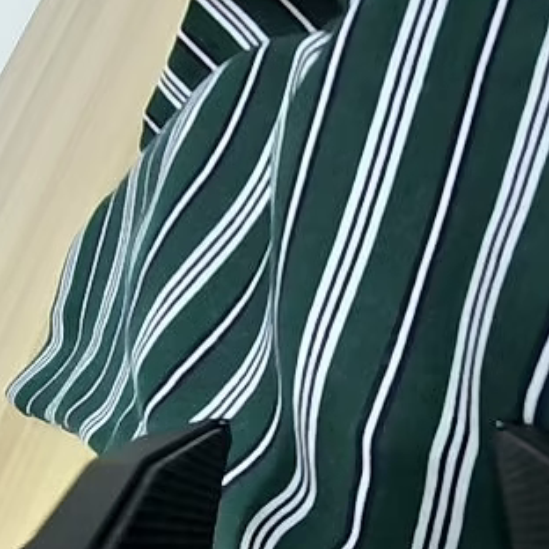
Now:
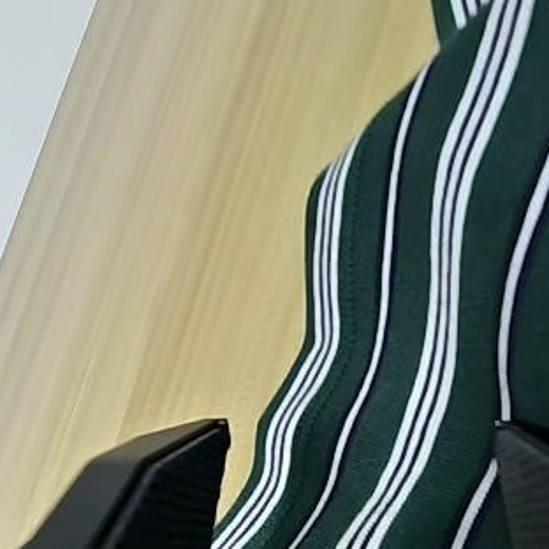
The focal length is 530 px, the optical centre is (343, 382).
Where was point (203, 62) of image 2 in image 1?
[126, 82]
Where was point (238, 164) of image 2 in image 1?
hidden
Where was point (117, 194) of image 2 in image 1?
[39, 182]
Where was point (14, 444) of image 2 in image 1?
out of view
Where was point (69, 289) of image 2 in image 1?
out of view
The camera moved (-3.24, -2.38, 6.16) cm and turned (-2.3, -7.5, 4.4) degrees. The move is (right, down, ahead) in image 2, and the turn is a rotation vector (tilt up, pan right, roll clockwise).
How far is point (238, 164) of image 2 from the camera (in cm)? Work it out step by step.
Same point in image 1: hidden, so can't triangulate
Depth ≈ 21.8 cm
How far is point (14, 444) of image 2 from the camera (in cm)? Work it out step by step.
Same point in image 1: out of view, so can't triangulate
Depth ≈ 34.6 cm
